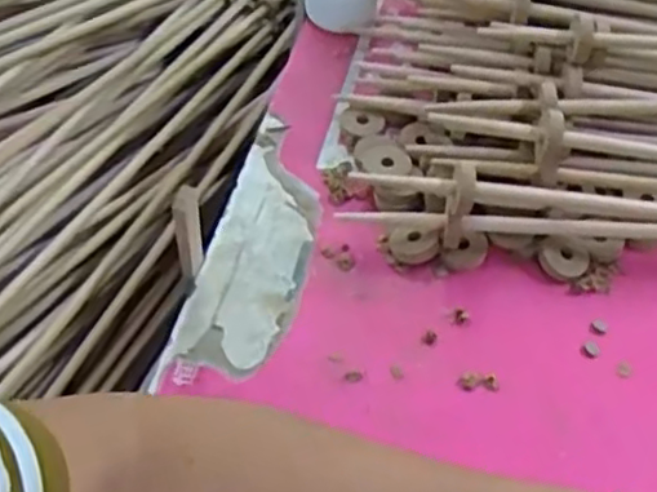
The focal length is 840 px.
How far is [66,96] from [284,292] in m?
0.351

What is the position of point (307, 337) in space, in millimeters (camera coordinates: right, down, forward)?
(-12, 57, 537)

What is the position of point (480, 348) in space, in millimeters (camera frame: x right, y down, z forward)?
(98, 65, 534)

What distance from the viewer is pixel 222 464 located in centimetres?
34.5

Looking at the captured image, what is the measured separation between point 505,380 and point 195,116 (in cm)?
44.5

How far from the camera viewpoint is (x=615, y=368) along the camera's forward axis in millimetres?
525

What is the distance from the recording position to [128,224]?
2.512ft

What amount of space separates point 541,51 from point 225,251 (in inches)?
10.46

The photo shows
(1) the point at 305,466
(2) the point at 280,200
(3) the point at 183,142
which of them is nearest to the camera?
(1) the point at 305,466

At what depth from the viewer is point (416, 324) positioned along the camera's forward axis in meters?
0.543

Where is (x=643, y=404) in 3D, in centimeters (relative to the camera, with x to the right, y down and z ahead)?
(19.5, 9.8, 51.0)

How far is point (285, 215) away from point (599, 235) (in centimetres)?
22.1

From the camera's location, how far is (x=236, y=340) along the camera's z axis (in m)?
0.539

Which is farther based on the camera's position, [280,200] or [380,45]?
[380,45]

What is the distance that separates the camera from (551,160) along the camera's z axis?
53.7 cm

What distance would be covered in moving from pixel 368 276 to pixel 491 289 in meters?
0.083

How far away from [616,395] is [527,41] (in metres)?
0.256

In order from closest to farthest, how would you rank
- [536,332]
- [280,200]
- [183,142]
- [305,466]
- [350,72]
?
[305,466] → [536,332] → [280,200] → [350,72] → [183,142]

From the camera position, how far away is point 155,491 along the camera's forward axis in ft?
1.097

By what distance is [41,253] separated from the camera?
0.732 metres

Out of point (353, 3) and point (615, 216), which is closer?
point (615, 216)

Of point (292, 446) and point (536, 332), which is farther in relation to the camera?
point (536, 332)

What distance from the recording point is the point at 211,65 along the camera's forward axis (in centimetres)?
84.5
